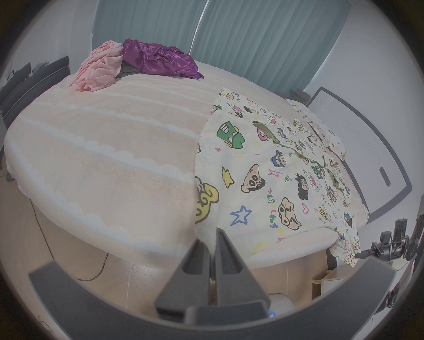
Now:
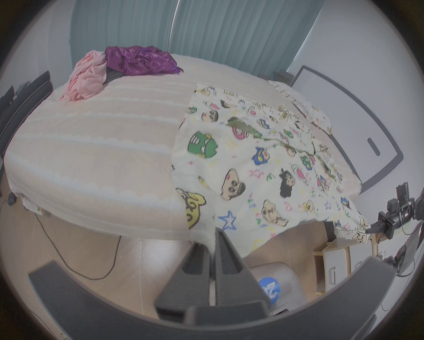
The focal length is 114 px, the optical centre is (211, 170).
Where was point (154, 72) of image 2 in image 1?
[172, 74]
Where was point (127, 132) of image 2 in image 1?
[128, 140]
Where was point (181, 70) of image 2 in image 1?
[202, 76]
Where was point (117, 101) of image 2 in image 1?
[126, 98]
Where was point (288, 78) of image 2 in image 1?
[304, 98]
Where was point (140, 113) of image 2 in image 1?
[149, 117]
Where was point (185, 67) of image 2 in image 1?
[205, 74]
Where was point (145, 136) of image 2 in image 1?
[151, 149]
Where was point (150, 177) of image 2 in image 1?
[150, 211]
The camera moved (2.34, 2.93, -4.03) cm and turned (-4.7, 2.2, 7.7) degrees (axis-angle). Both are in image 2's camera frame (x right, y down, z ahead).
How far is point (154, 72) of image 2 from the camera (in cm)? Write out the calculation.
In image 1: (172, 74)
Lens distortion: too large to triangulate
Estimated depth: about 33.6 cm
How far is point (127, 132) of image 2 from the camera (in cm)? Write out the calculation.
In image 1: (128, 140)
Lens distortion: too large to triangulate
Estimated depth: about 16.2 cm
